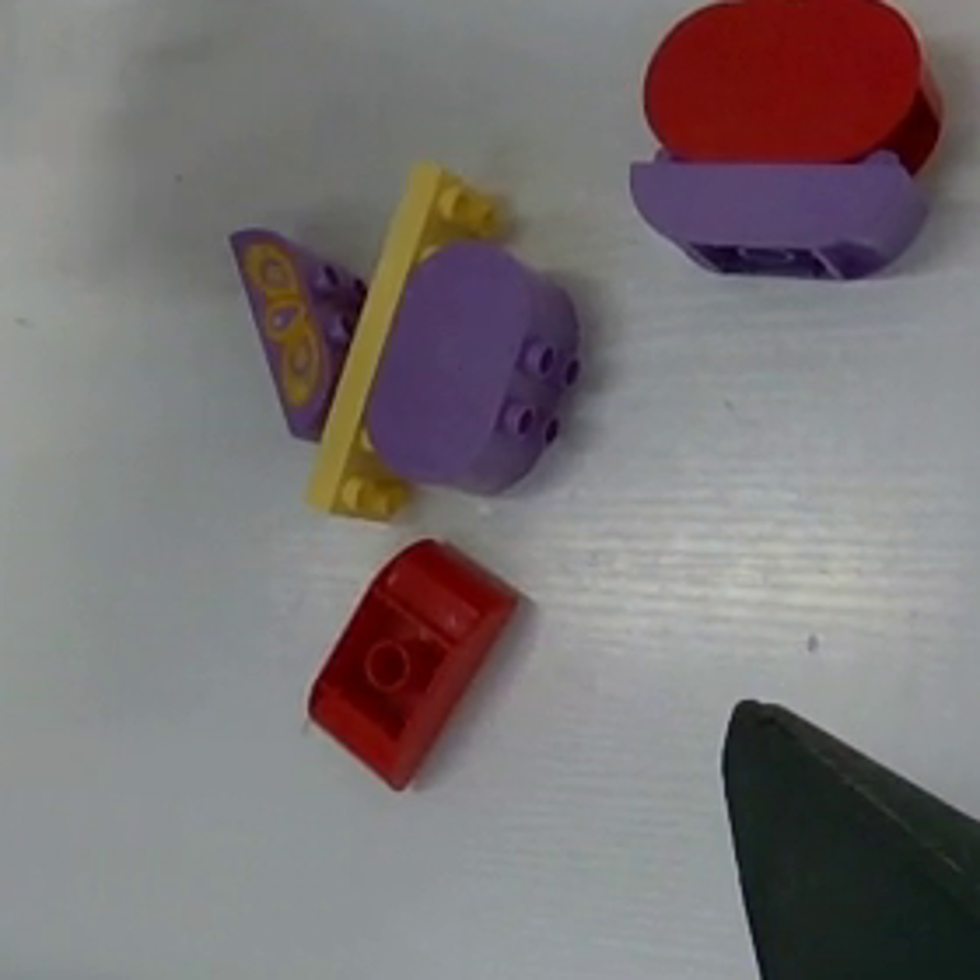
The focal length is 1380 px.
right or left: where does the yellow plate located at column 369, row 341 have to go to get to the red dome? right
Someone wants to drag the purple block located at column 481, row 369 to the purple wedge. Do they drag it right or left in the picture? left
Which direction, right or left, gets the purple brick located at column 782, row 218 over to the purple block located at column 481, row 369? left
As seen in the frame, should the yellow plate located at column 369, row 341 be carried up or down to reach the red dome? up
